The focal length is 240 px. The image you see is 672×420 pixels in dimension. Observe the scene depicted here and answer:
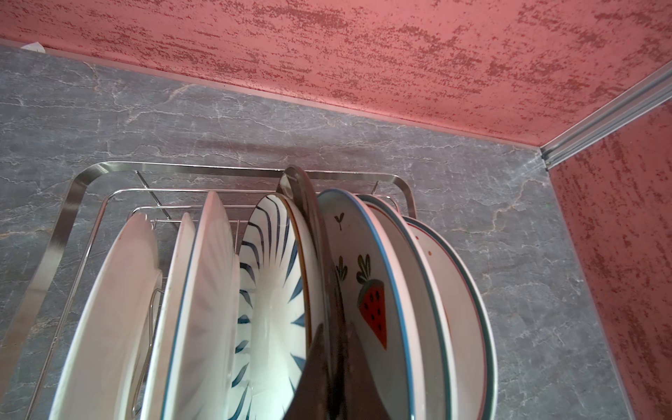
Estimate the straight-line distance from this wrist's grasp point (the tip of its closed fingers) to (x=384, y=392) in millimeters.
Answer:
37

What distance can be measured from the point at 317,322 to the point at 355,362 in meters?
0.028

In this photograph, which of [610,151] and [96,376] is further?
[610,151]

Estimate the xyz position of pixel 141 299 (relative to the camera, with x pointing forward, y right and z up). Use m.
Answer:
(0.148, -0.119, -0.056)

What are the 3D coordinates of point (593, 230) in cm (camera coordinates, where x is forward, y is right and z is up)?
(43.7, 48.6, -4.5)

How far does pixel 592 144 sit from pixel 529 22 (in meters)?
0.306

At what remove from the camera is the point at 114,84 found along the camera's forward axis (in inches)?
14.40

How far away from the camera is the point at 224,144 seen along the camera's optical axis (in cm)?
36.0

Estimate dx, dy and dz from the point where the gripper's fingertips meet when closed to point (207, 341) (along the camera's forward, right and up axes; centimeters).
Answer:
(1.3, -5.6, -0.8)

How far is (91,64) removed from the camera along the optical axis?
372mm

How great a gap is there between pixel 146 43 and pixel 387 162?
0.427 meters

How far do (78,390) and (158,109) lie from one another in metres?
0.374

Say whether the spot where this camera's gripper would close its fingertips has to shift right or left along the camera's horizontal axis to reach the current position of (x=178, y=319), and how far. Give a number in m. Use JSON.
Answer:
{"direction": "left", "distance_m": 0.059}

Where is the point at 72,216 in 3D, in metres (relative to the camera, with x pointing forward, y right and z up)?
(0.191, -0.210, -0.009)

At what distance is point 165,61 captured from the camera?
15.72 inches

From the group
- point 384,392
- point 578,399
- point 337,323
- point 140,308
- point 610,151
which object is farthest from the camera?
point 610,151

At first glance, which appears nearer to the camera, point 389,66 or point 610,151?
point 389,66

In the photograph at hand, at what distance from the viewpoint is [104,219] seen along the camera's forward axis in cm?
29.1

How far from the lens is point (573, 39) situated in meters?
0.326

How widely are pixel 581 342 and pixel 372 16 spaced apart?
20.46 inches

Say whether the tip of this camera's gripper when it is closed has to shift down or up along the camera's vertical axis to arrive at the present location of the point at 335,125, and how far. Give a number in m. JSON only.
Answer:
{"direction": "up", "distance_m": 0.180}

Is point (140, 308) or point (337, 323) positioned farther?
point (140, 308)

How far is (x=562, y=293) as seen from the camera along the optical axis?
0.364 m

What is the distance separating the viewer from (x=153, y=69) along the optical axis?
39.1 cm

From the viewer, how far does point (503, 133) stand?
0.490m

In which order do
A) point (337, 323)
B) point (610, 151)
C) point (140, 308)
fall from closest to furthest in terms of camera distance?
point (337, 323) → point (140, 308) → point (610, 151)

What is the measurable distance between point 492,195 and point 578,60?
0.213 metres
